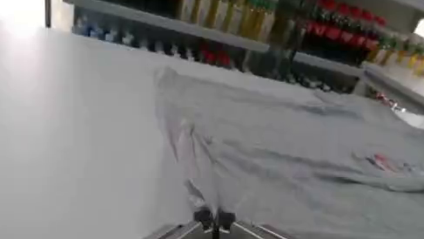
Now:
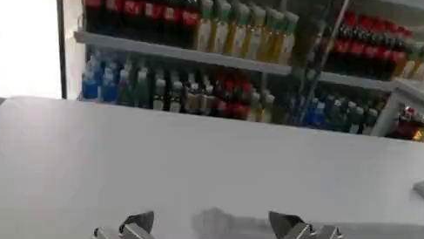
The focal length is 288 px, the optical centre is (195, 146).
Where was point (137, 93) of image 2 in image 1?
hidden
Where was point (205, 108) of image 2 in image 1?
hidden
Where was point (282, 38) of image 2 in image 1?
[263, 16]
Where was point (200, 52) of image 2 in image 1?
[184, 23]
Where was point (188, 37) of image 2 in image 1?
[172, 7]
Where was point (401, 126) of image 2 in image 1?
hidden
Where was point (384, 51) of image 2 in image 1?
[359, 37]
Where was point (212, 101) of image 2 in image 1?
hidden
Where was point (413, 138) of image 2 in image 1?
hidden
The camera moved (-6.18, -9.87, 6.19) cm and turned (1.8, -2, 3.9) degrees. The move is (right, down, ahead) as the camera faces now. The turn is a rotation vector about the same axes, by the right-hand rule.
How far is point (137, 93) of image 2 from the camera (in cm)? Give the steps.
Same point in image 1: hidden, so can't triangulate
Depth by eye ≈ 121.4 cm
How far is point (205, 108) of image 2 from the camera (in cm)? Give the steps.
Same point in image 1: hidden, so can't triangulate
Depth by eye ≈ 127.7 cm
